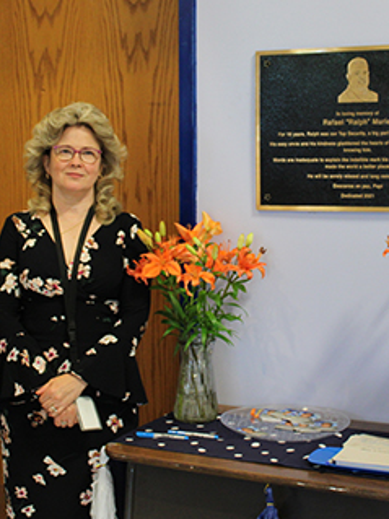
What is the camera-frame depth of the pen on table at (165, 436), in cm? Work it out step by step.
Opposite edges: (135, 434), (187, 437)
Physical size across the view ~ 14.6 cm
Size in the image = sqrt((187 - 135)**2 + (437 - 434)**2) = 52 px
Focal length ~ 710 px
Depth = focal length * physical size / size in the image = 710 * 14.6 / 52 = 199.3 cm
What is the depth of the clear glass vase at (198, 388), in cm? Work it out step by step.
Opposite edges: (195, 343), (195, 423)
Physical size across the view ~ 23.9 cm
Size in the image = 423 - 343 = 80 px
Depth = focal length * physical size / size in the image = 710 * 23.9 / 80 = 212.1 cm
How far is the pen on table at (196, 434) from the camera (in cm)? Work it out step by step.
Opposite edges: (166, 432), (219, 436)
Physical size across the view ~ 14.7 cm
Size in the image = sqrt((219 - 166)**2 + (436 - 432)**2) = 53 px
Depth = focal length * physical size / size in the image = 710 * 14.7 / 53 = 196.9 cm
